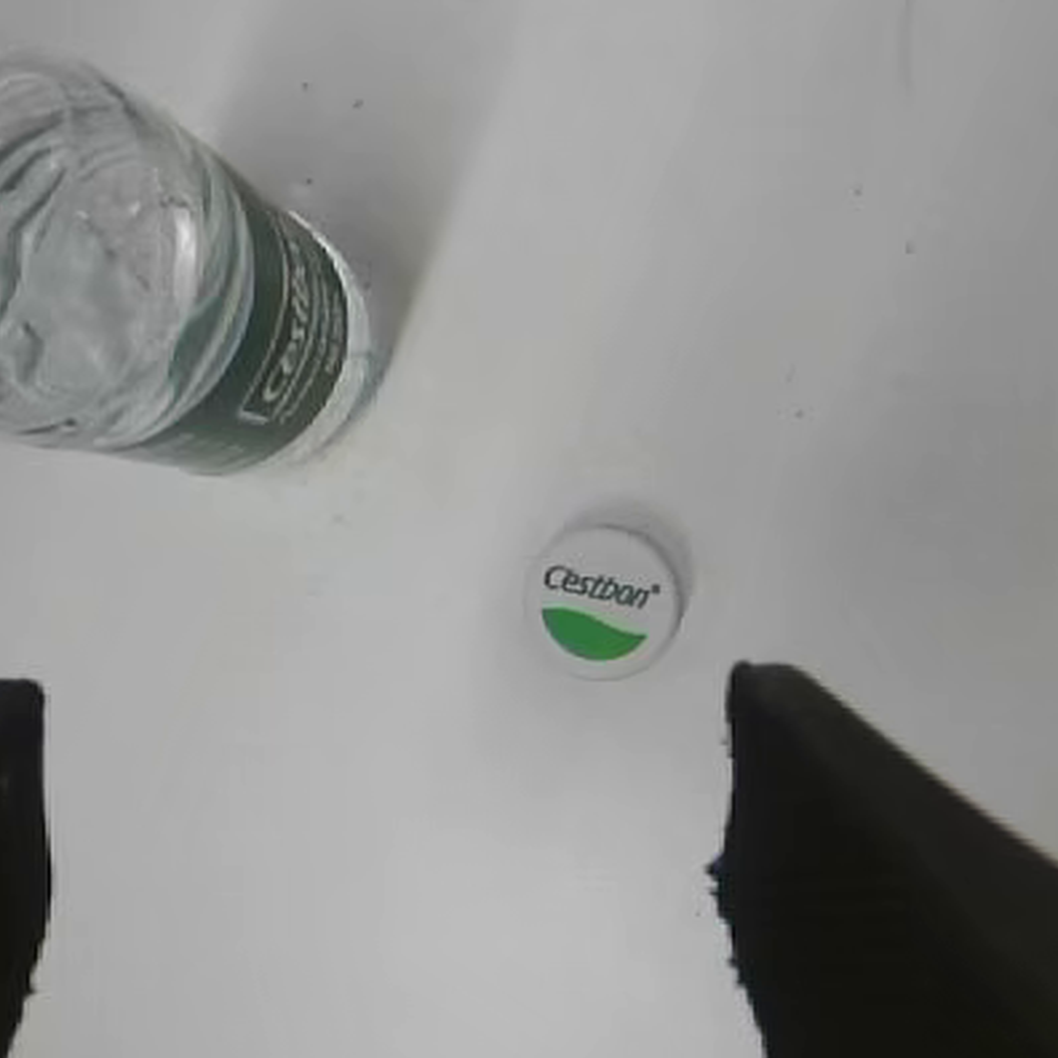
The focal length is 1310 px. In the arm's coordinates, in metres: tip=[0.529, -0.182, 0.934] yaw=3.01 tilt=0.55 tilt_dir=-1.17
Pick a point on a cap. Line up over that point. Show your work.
Cap: pixel (607, 605)
Spot straight below the gripper: (590, 657)
Offset right in the picture ≈ 0.004 m
Offset up in the picture ≈ 0.011 m
Picture right, in the arm's axes = (cos(yaw), sin(yaw)) = (cos(3.01), sin(3.01)) = (-0.991, 0.131)
Picture up, in the arm's axes = (-sin(yaw), cos(yaw)) = (-0.131, -0.991)
Move = offset right × picture right + offset up × picture up = 0.004 × (-0.991, 0.131) + 0.011 × (-0.131, -0.991) = (-0.005, -0.010) m
Target = tip + move = (0.529, -0.182) + (-0.005, -0.010) = (0.524, -0.192) m
Distance to move = √((-0.005)² + (-0.010)²) = 0.011 m
Already lined up (within 0.02 m)? 0.011 < 0.02, so yes
